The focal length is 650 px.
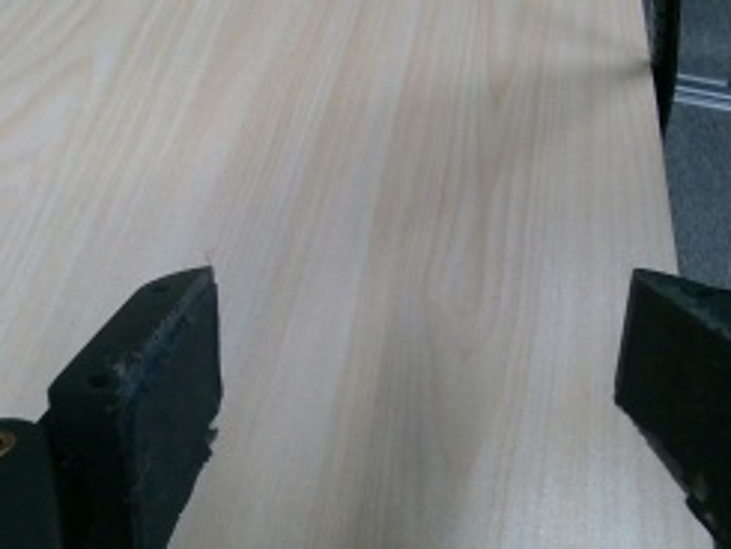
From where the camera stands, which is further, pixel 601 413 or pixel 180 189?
pixel 180 189

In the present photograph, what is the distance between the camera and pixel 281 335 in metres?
0.200

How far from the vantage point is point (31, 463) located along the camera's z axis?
0.210ft

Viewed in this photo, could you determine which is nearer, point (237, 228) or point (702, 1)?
point (237, 228)

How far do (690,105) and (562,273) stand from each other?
1320 mm

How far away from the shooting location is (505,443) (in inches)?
7.22

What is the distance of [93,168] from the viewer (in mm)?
234

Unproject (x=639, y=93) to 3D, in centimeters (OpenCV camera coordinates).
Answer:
(11.7, -7.7, 27.4)

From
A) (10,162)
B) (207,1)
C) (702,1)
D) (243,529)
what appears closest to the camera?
(243,529)

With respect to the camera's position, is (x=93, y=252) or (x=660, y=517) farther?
(x=93, y=252)

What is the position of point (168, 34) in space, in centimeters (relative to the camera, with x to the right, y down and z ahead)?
(-8.6, -10.5, 28.1)

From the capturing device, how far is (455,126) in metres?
0.256

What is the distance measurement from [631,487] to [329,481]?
0.083 meters

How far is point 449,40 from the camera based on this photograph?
289 mm

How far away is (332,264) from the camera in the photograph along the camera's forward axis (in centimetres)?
21.6

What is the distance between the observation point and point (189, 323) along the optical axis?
0.285 feet

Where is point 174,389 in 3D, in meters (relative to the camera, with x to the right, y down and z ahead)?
(-0.024, 0.015, 0.082)

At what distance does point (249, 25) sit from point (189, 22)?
0.027 meters

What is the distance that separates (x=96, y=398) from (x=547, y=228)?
188 mm

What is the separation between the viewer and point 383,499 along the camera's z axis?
0.567ft

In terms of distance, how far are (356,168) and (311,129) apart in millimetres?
26

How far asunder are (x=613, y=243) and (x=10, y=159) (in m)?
0.219

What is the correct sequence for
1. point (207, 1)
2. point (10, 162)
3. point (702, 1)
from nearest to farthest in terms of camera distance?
point (10, 162) < point (207, 1) < point (702, 1)
